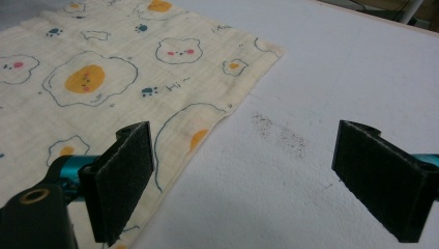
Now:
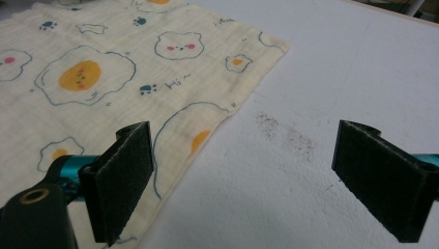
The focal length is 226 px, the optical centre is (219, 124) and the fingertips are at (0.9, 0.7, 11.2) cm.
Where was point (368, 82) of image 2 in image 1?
[358, 84]
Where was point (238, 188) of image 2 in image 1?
[234, 182]
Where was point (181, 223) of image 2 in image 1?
[181, 214]
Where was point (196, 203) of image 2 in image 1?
[194, 196]
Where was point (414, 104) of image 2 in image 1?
[402, 105]
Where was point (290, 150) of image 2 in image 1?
[283, 148]
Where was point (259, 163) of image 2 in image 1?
[254, 159]
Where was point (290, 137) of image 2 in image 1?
[283, 135]
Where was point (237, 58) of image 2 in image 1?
[234, 62]
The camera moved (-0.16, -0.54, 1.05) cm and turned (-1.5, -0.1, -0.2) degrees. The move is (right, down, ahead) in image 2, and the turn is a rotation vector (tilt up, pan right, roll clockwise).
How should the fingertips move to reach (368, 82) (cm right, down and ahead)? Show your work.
Same point in image 1: (358, 84)
Lens distortion: small
Corrected for the turn = (358, 84) rotated by (1.5, 0.1, 0.2) degrees = (359, 78)
Shift in x = 359 - 368 = -9 px, too small to triangulate
Depth by eye ≈ 21.6 cm
Right of the camera ≈ 14.4 cm
Down from the camera ≈ -4.0 cm
Offset = (right, down, depth) - fingertips = (14.4, -4.0, 21.6) - (0.9, 0.7, 11.2) = (13.5, -4.7, 10.4) cm
Would the fingertips close on that exact spot? no
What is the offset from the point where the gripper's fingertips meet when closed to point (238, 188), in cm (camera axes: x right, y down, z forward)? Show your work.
Same point in image 1: (234, 182)
Lens distortion: small
Corrected for the turn = (234, 182) rotated by (1.5, 0.1, 0.2) degrees = (234, 176)
Shift in y = 176 - 188 = -12 px
Pixels from centre = 176 - 124 = 52 px
Depth = (focal length · move down - pixels from centre · move ahead) / shift = (226 · (-0.54) - 52 · 1.05) / (-12) = (-122.04 - 54.6) / (-12) = -176.64 / (-12) = 14.7 cm
Right of the camera = (x - centre x) · depth / focal length = (238 - 219) · 14.7 / 226 = 1.2 cm
Down from the camera = (y - centre y) · depth / focal length = (188 - 124) · 14.7 / 226 = 4.2 cm
Offset = (right, down, depth) - fingertips = (1.2, 4.2, 14.7) - (0.9, 0.7, 11.2) = (0.3, 3.5, 3.5) cm
Would the fingertips close on that exact spot? no
